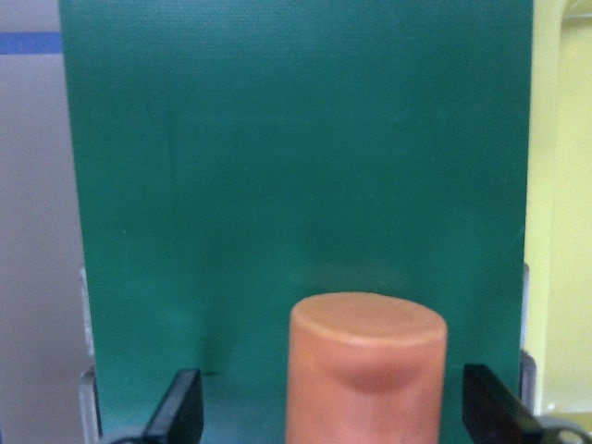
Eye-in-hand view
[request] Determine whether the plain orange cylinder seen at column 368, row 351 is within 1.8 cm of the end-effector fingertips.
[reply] nope
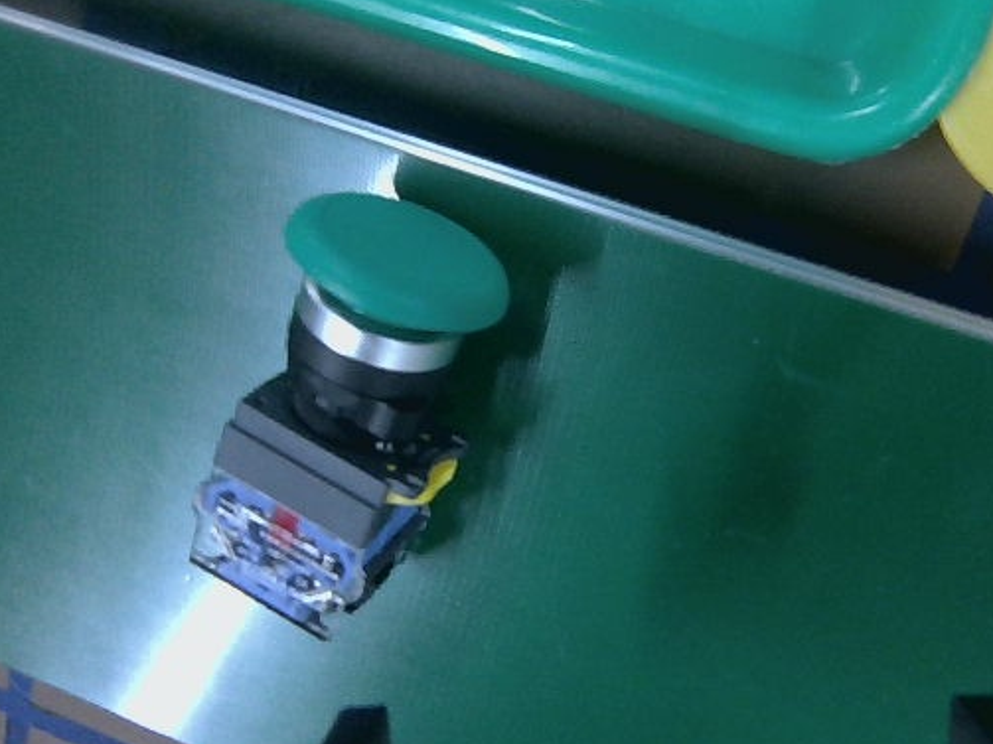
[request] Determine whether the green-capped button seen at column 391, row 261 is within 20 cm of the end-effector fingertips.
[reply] yep
